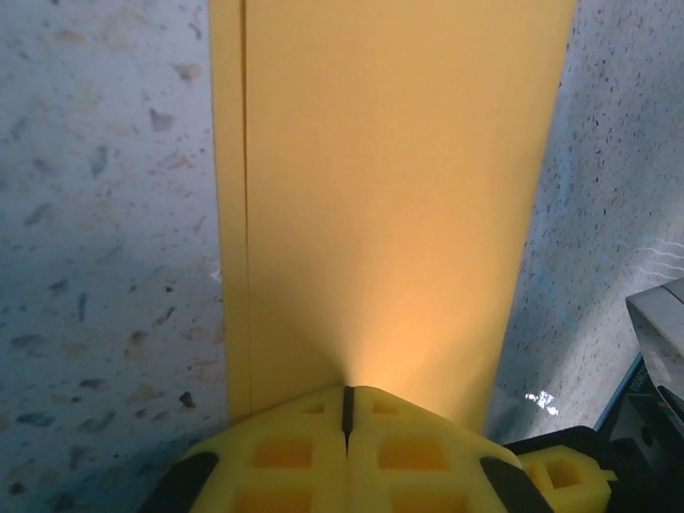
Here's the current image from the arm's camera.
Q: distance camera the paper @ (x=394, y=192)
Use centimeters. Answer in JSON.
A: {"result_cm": 8.6}
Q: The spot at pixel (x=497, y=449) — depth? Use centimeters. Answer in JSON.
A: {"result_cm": 6.4}
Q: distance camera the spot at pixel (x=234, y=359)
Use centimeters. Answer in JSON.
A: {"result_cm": 7.1}
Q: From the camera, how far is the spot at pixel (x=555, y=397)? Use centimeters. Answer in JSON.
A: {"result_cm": 21.2}
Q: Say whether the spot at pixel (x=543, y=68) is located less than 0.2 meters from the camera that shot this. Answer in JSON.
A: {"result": true}
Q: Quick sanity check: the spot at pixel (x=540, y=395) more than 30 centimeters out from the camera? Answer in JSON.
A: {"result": false}
